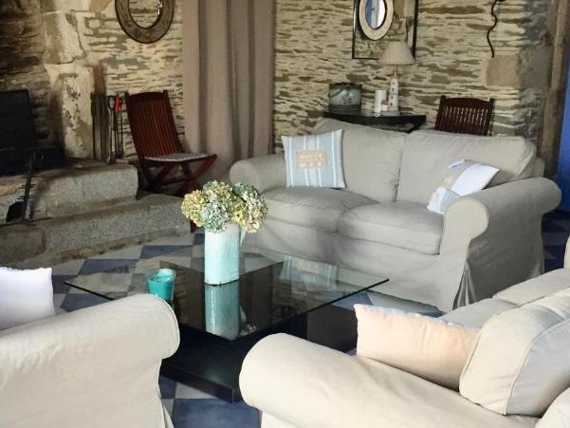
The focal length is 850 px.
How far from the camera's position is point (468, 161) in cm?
467

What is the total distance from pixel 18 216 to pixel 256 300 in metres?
2.43

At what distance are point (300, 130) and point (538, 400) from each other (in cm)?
574

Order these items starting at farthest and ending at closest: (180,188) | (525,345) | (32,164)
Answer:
(180,188), (32,164), (525,345)

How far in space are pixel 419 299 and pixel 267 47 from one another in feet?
11.9

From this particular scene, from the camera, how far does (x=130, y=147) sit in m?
6.67

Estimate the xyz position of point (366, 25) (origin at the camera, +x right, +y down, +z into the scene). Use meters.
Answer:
(0.66, -1.54, 7.02)

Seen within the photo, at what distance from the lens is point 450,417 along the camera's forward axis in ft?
6.20

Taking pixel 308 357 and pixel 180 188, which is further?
pixel 180 188

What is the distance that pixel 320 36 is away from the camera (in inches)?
287

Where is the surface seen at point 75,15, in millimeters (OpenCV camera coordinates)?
(-1494, -1412, 6006)

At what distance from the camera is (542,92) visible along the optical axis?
258 inches

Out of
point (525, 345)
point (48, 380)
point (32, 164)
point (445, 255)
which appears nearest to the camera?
point (525, 345)

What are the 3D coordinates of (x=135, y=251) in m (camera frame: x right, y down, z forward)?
(-0.97, 0.25, 5.44)

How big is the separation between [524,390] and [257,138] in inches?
224

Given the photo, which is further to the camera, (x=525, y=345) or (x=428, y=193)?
(x=428, y=193)

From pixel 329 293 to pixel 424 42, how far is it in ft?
12.0

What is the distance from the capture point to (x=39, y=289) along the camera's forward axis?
8.07 feet

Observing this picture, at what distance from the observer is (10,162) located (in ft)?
18.2

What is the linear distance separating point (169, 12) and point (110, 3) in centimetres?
60

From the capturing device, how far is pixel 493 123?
6.46m

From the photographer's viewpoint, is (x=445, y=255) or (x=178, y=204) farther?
(x=178, y=204)

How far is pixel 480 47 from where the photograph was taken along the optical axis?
21.0ft
